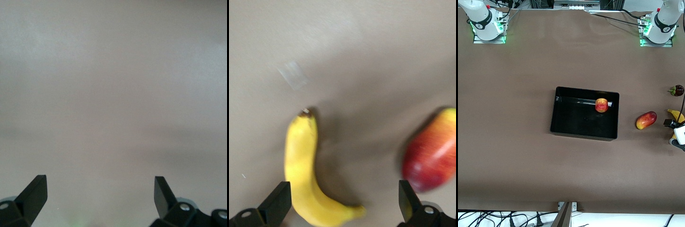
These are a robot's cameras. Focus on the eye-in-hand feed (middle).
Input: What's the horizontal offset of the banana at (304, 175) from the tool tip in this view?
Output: 5.7 cm to the left
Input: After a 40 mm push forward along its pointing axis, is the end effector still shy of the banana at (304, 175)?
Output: Yes
